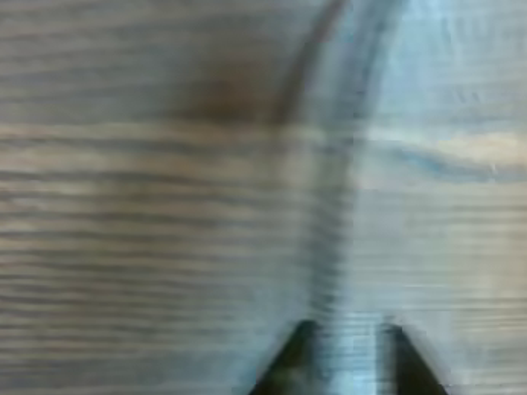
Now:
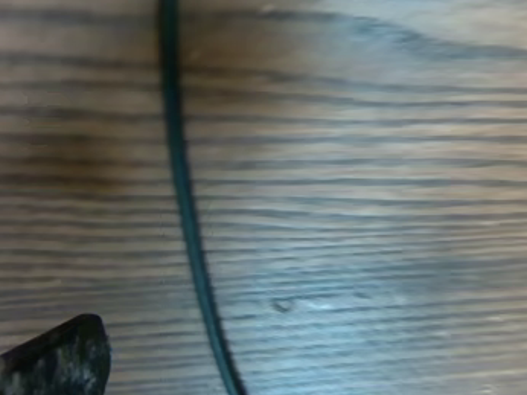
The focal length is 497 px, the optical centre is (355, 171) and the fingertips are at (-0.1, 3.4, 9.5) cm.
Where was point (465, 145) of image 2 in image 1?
[482, 246]
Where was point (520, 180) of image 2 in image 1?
out of view
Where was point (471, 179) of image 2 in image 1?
[487, 273]
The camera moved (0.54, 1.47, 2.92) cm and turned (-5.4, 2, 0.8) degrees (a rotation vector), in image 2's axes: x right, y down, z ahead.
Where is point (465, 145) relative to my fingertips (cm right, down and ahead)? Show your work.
In image 1: (482, 246)
Lens distortion: small
With the camera's turn undone = (482, 246) rotated by (5.4, -2, -0.8) degrees = (463, 197)
Disparity in y = 197 - 145 = 52 px
Pixels from centre = 197 - 171 = 26 px
Depth = (focal length * move down - pixels from centre * move ahead) / disparity = (497 * 1.47 - 26 * 2.92) / 52 = (730.59 - 75.92) / 52 = 654.67 / 52 = 12.6 cm
Right of the camera = (x - centre x) * depth / focal length = (465 - 355) * 12.6 / 497 = 2.8 cm
Down from the camera = (y - centre y) * depth / focal length = (145 - 171) * 12.6 / 497 = -0.7 cm
From the fingertips = (right, down, depth) - fingertips = (2.8, -0.7, 12.6) - (-0.1, 3.4, 9.5) = (2.9, -4.1, 3.1) cm
Would the fingertips close on that exact spot? no
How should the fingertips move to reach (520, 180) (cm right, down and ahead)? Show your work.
In image 1: out of view, so can't triangulate
Depth ~ 14.0 cm
Right of the camera = (x - centre x) * depth / focal length = (520 - 355) * 14.0 / 497 = 4.6 cm
Down from the camera = (y - centre y) * depth / focal length = (180 - 171) * 14.0 / 497 = 0.3 cm
From the fingertips = (right, down, depth) - fingertips = (4.6, 0.3, 14.0) - (-0.1, 3.4, 9.5) = (4.7, -3.1, 4.5) cm
Would the fingertips close on that exact spot? no
